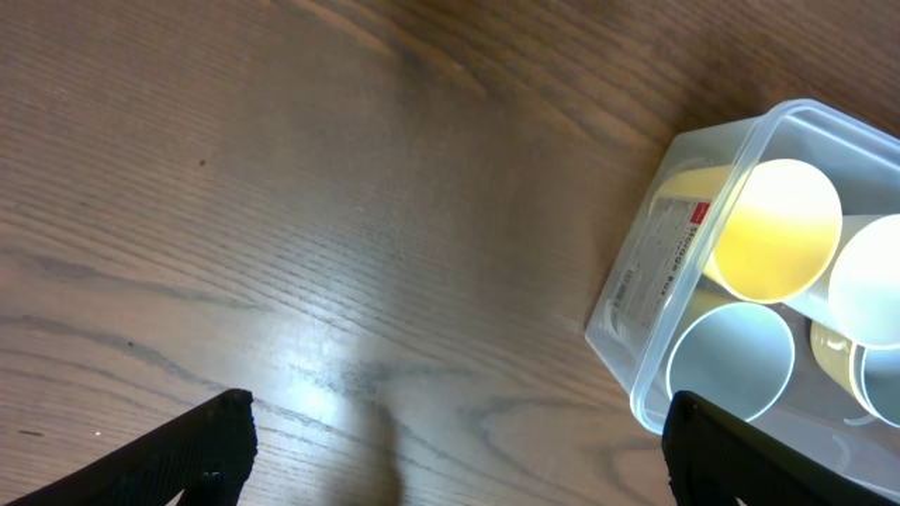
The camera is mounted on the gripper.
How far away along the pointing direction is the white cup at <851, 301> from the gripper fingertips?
145 mm.

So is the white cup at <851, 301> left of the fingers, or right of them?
Right.

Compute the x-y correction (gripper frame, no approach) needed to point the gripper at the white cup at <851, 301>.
Right by 223 mm, then down by 62 mm.

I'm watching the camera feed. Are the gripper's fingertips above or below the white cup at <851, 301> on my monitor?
Below.

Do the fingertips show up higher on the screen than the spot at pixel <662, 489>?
Yes.

